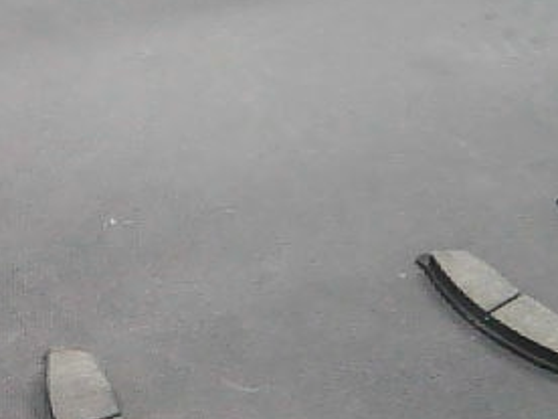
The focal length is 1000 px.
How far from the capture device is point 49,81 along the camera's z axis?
0.733 meters

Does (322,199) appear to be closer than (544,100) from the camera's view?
Yes

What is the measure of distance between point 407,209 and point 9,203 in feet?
0.842

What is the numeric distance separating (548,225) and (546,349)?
0.128m

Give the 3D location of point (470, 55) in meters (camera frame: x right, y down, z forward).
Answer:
(0.151, -0.123, 0.849)

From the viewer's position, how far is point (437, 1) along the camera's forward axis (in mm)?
925

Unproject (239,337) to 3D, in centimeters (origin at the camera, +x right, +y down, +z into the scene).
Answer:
(-2.1, 7.0, 55.1)

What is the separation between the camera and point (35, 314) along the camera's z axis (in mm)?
539

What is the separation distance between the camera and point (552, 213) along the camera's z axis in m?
0.688

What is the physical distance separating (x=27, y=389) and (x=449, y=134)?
15.06 inches

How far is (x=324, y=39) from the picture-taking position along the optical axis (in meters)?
0.841

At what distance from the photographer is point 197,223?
2.048 feet

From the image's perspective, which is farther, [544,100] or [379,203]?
[544,100]

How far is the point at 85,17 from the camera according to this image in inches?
32.29

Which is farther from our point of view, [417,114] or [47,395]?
[417,114]

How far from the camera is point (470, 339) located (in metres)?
0.581

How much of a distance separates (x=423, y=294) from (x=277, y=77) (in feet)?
0.813

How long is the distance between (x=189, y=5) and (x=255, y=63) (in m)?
0.107

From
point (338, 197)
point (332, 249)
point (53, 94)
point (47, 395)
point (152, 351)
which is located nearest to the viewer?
point (47, 395)

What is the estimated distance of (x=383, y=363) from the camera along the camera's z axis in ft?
1.814

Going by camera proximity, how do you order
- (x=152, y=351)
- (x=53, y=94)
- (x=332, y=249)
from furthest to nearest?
(x=53, y=94), (x=332, y=249), (x=152, y=351)

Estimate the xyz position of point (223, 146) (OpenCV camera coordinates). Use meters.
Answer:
(-0.038, -0.043, 0.696)

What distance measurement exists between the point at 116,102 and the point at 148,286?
7.88 inches
